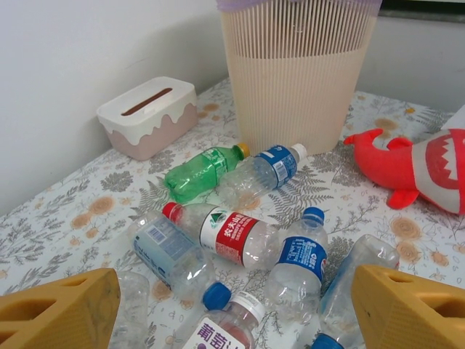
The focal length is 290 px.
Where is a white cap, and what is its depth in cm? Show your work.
Location: (243, 298)
Edge pixels: (236, 294), (264, 315)
Size in the image = sqrt((264 - 236)^2 + (315 - 294)^2) = 35 px
Real size ≈ 3.7 cm
Depth = focal length * real size / size in the image = 290 * 3.7 / 35 = 30.7 cm
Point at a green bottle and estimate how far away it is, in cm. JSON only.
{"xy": [199, 174], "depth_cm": 46.2}
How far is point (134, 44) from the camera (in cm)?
62.2
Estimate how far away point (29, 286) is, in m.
0.390
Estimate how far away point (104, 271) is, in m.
0.087
